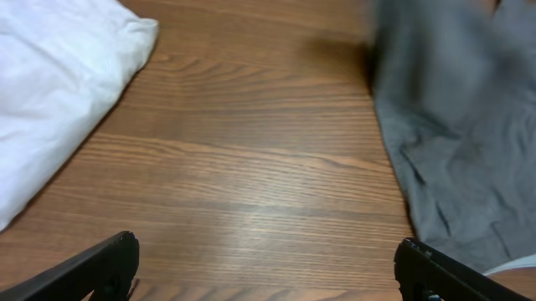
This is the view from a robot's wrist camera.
The gap between the jaw tips and the grey garment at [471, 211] is about 40.0 centimeters.
